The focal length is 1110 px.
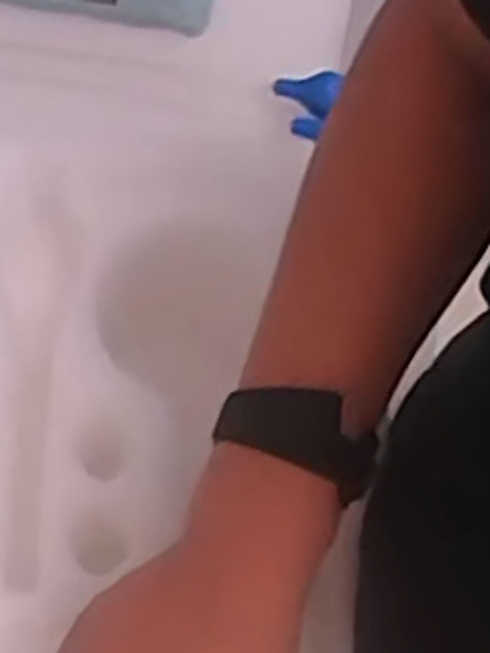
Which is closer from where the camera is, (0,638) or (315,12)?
(0,638)

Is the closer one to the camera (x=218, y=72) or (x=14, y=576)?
(x=14, y=576)

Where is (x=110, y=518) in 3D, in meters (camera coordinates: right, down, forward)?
(-0.072, 0.103, 0.586)

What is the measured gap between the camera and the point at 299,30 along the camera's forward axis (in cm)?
93.0

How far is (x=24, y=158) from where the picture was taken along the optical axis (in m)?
0.653

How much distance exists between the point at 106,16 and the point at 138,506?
45.5 cm

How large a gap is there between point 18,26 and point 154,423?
1.374 ft

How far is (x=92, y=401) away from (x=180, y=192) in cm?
13.9

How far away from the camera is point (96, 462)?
0.585m

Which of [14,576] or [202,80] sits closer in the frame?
[14,576]

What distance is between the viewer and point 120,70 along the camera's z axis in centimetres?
88.8

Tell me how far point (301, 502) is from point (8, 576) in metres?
0.172

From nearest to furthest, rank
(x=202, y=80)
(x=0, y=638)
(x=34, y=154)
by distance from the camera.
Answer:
(x=0, y=638) < (x=34, y=154) < (x=202, y=80)

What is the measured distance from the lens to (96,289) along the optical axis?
63.1 cm

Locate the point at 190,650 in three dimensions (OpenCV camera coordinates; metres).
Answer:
(-0.024, 0.143, 0.480)

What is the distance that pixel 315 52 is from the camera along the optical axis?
37.01 inches

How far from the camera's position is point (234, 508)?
492 mm

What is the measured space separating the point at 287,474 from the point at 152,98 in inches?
18.85

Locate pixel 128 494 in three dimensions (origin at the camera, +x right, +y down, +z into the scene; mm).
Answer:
(-63, 91, 592)

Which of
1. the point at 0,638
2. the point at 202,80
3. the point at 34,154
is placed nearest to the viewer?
the point at 0,638

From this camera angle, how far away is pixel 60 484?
573mm

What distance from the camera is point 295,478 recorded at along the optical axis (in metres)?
0.487

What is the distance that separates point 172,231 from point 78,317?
0.082 m
